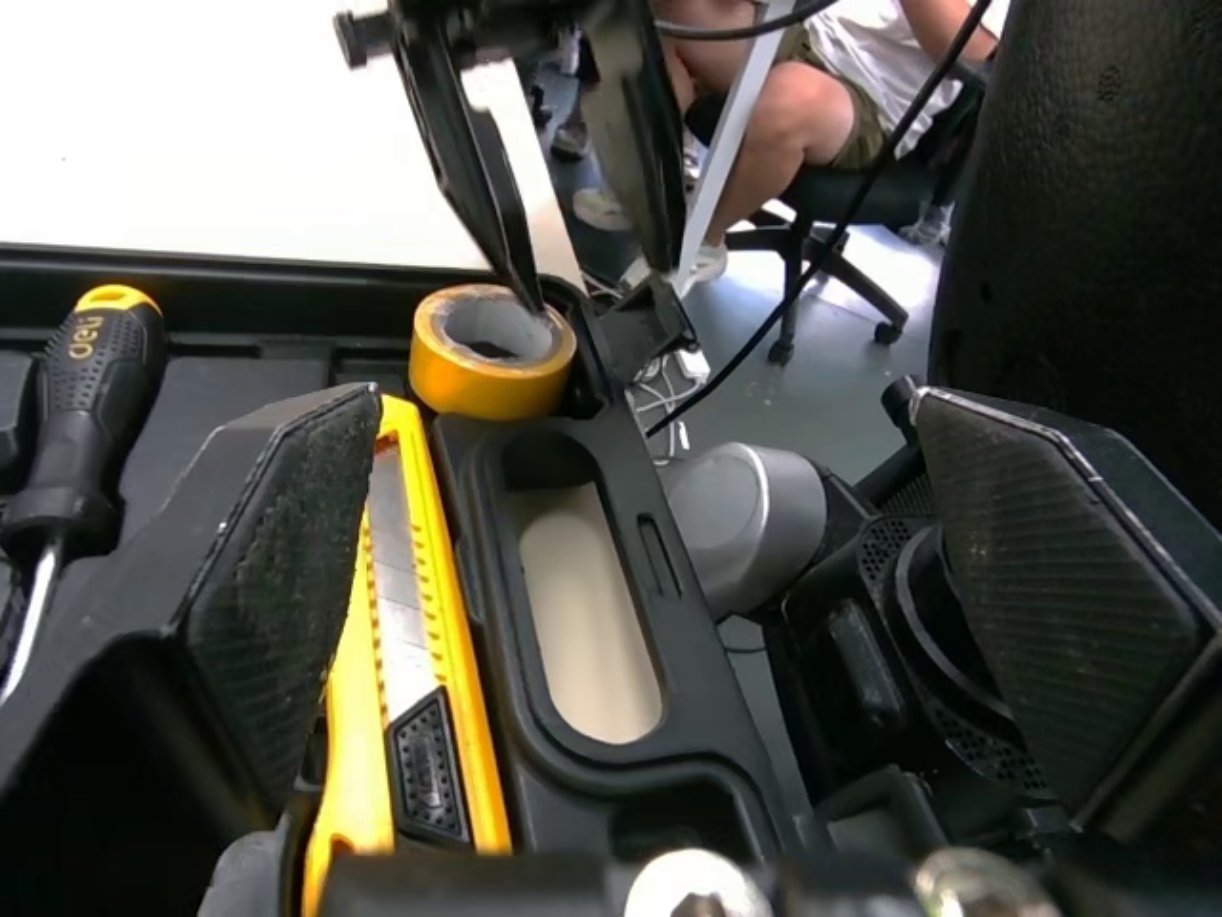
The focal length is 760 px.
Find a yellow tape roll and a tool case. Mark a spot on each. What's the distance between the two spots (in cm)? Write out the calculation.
Yellow tape roll: pixel (489, 362), depth ≈ 21.3 cm
Tool case: pixel (252, 342), depth ≈ 22.8 cm
Gap in the image plane ≈ 7.4 cm
Depth gap = 22.8 - 21.3 = 1.5 cm
Total distance = √(gap in the image plane² + depth gap²) = √(7.4² + 1.5²) = 7.6 cm
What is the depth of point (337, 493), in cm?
8.4
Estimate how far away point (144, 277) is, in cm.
21.1
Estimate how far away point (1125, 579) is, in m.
0.06
